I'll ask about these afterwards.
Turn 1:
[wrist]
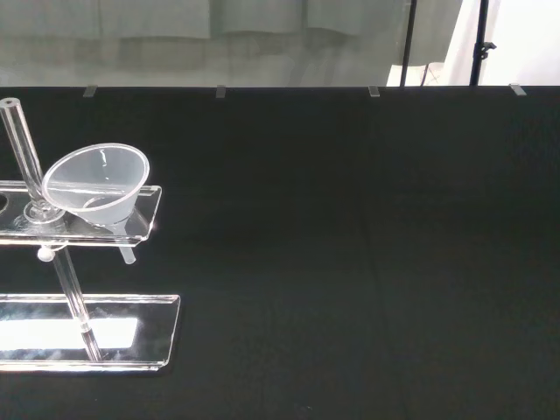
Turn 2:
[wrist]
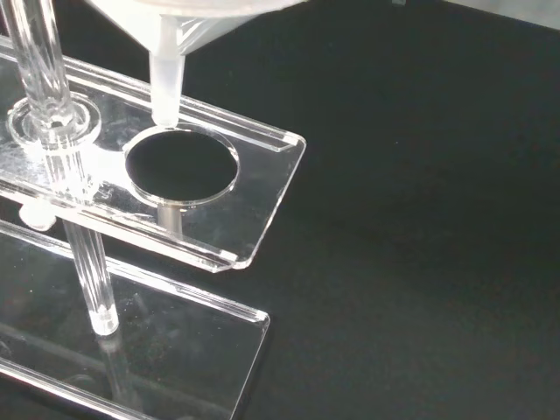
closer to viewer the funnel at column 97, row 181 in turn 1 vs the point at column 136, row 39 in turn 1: the funnel at column 97, row 181 in turn 1
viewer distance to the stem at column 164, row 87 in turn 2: 8.0 inches
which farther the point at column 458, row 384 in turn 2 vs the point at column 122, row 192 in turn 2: the point at column 458, row 384 in turn 2
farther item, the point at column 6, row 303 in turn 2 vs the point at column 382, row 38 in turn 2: the point at column 382, row 38 in turn 2
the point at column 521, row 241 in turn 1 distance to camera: 28.5 inches
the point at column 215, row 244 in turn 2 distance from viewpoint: 7.5 inches
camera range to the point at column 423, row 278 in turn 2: 16.3 inches
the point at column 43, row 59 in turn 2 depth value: 7.8 inches
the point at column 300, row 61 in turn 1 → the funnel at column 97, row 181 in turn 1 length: 29.9 inches
